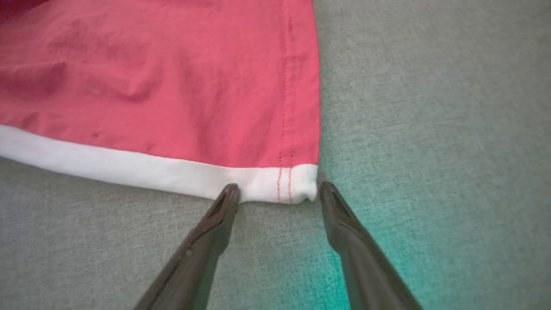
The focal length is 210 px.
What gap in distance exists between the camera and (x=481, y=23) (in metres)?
0.13

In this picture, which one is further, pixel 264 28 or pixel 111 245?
pixel 264 28

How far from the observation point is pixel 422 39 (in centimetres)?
12.8

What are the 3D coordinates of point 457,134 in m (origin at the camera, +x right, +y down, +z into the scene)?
(0.097, -0.020, 0.110)

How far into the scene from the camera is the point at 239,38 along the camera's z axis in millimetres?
127

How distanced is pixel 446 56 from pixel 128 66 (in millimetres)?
188

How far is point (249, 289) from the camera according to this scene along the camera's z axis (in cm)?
9.7

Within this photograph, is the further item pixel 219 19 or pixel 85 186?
pixel 219 19

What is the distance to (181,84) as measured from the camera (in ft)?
0.38

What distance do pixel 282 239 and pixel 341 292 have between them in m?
0.04

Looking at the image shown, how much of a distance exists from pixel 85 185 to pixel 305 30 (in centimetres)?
14.9

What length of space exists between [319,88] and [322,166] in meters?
0.04

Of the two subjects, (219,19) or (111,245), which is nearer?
(111,245)

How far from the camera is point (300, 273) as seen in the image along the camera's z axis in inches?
4.01

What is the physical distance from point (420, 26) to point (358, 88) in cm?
6.5

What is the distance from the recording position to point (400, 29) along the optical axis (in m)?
0.13

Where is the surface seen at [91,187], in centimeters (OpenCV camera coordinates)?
(-9.6, 0.8, 10.8)

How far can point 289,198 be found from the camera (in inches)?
4.12

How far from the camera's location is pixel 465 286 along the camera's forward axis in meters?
0.10

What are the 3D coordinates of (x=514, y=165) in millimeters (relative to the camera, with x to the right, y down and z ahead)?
(125, -3, 106)

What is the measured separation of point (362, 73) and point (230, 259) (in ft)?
0.41
